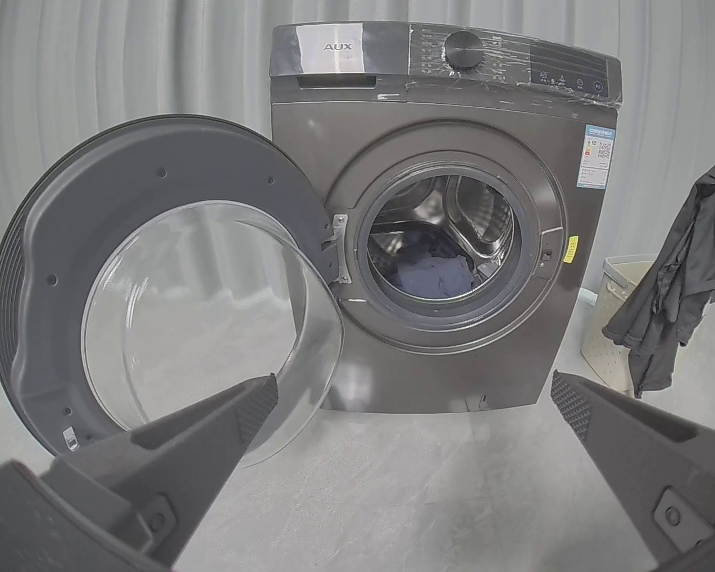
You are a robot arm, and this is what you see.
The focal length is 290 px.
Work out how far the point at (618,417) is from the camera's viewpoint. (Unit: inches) Around 2.4 in.
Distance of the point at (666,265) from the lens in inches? Looks like 11.5 in.
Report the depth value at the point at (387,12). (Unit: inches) About 25.0 in.
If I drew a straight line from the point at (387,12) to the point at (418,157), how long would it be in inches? Best guess: 25.4 in.
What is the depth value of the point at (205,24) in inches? 27.2 in.
